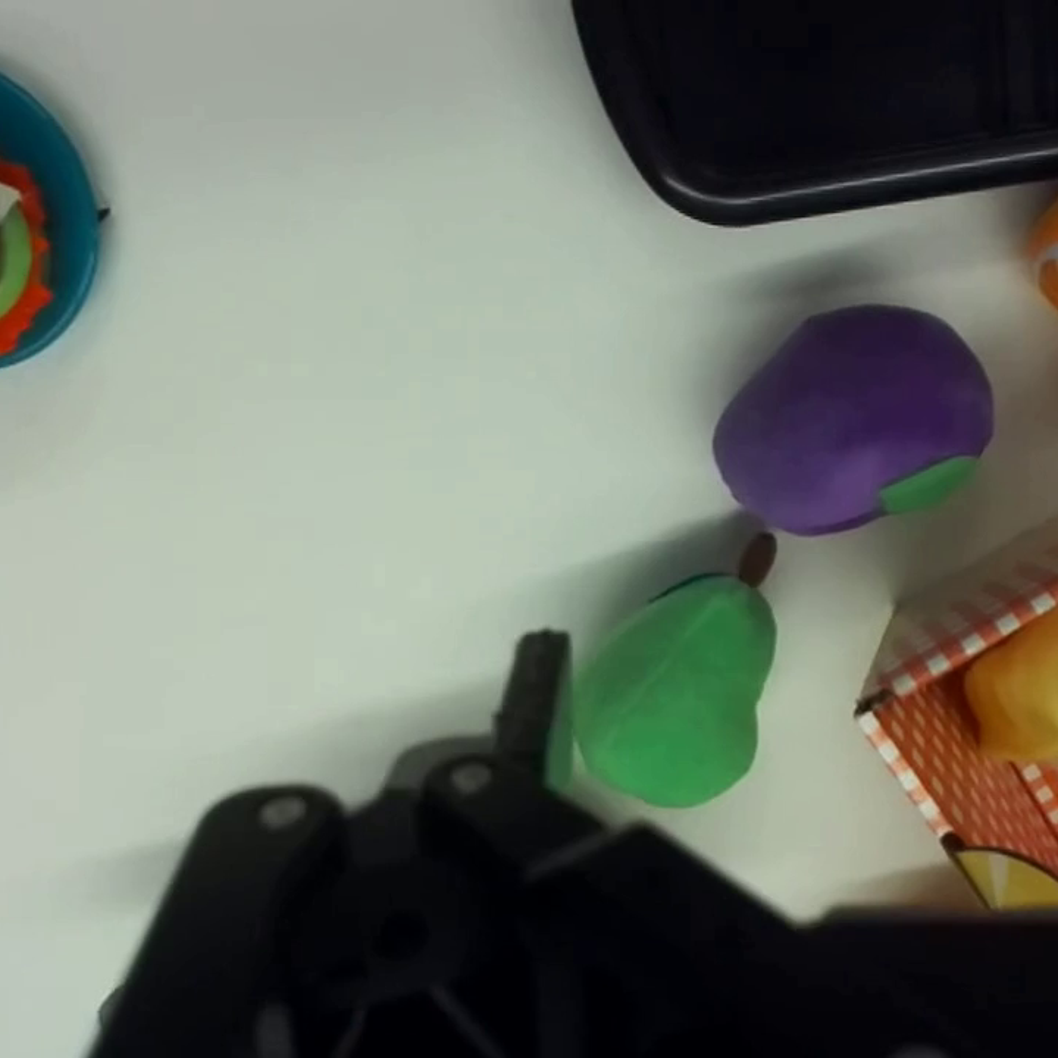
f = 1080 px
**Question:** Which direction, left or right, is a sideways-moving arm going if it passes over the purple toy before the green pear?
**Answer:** left

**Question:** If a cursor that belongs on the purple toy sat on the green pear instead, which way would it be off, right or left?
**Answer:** left

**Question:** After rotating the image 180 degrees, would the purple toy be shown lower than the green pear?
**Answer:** yes

